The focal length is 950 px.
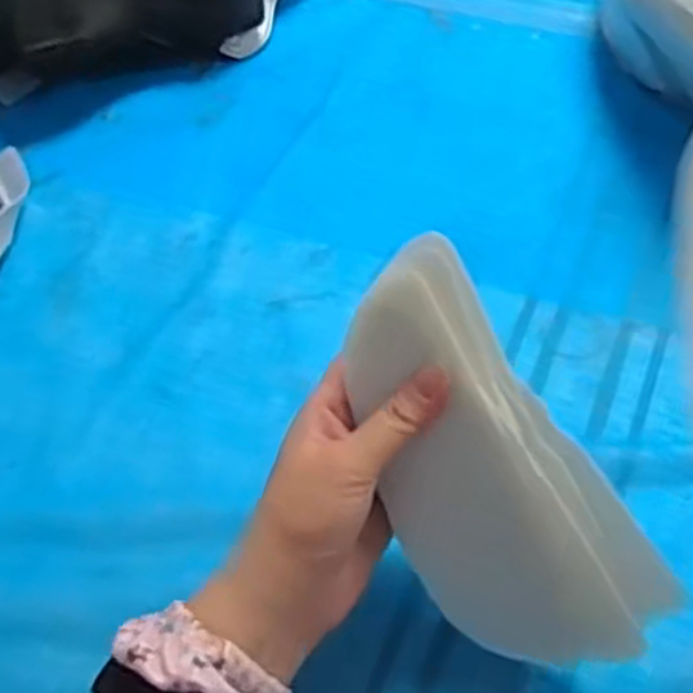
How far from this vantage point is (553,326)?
0.548m

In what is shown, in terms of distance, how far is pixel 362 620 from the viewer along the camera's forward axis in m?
0.447

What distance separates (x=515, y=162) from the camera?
25.17 inches

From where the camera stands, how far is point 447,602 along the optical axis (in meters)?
0.414

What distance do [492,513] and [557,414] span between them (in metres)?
0.131

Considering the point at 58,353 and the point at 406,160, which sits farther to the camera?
the point at 406,160

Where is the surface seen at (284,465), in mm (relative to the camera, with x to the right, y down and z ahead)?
(-25, 49, 395)

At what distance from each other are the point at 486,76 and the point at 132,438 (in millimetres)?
381

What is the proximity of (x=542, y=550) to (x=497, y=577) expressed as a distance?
24 mm

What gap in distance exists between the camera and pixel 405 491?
0.403 metres

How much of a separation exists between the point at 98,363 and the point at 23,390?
0.140ft

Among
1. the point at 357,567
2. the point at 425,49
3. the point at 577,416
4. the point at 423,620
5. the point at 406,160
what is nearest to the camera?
the point at 357,567

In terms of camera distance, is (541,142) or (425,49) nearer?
(541,142)

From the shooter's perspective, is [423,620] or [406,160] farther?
[406,160]

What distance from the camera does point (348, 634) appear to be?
1.454 feet

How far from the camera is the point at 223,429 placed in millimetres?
517

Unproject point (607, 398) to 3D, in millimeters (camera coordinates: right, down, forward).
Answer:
(142, 28, 516)

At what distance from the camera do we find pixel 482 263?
1.901ft

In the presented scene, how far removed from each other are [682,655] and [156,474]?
0.269 m

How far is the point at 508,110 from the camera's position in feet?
2.217

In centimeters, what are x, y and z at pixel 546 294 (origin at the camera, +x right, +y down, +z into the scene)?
(11.9, -3.1, 56.1)

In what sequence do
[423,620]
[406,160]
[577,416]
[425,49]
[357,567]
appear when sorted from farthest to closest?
1. [425,49]
2. [406,160]
3. [577,416]
4. [423,620]
5. [357,567]

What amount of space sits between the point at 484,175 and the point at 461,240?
0.066 meters
